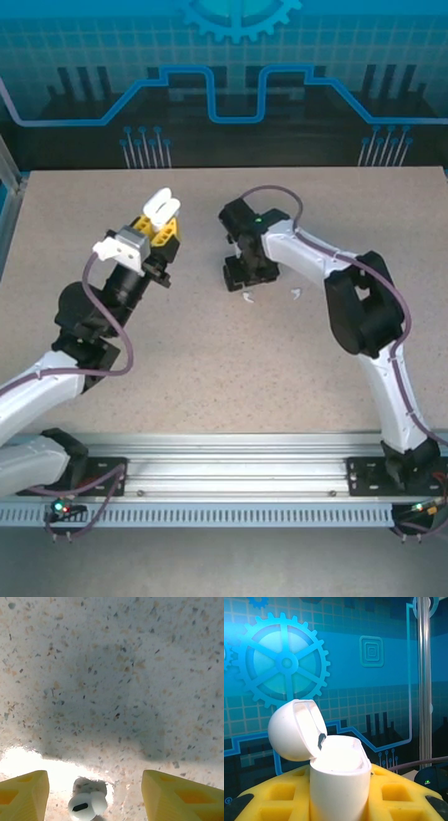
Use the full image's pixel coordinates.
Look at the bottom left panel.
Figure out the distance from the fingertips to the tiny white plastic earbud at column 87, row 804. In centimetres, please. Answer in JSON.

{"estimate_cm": 2}

